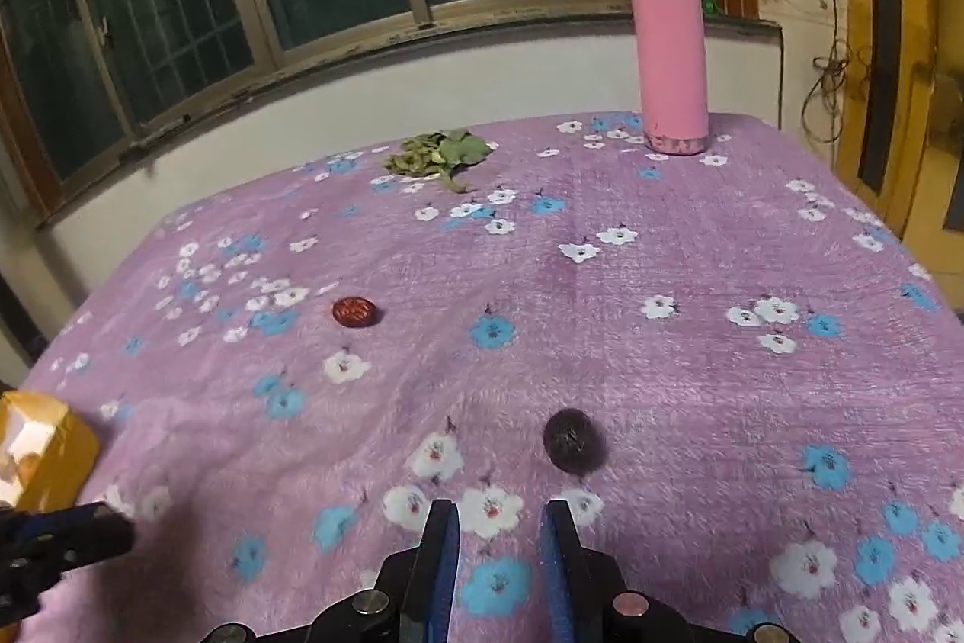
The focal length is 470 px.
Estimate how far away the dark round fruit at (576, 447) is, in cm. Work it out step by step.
Real size ≈ 2.8 cm
Opposite edges: (557, 412), (590, 473)
Apparent size = √((590 - 557)² + (473 - 412)²) = 69 px
Depth = focal length · real size / apparent size = 470 · 2.8 / 69 = 19.1 cm
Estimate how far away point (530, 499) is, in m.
0.175
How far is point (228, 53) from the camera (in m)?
1.008
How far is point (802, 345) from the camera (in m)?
0.198
